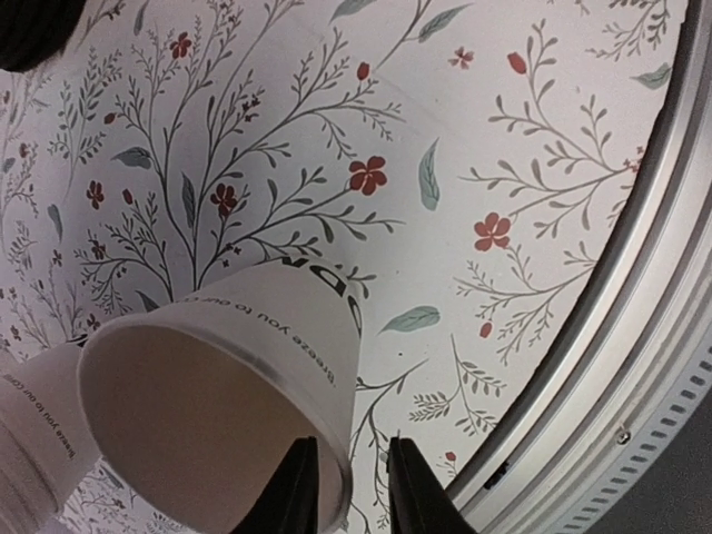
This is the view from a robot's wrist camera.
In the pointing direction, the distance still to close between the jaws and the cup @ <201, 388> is 0.038 m.
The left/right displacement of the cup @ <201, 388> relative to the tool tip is 0.060 m to the left.
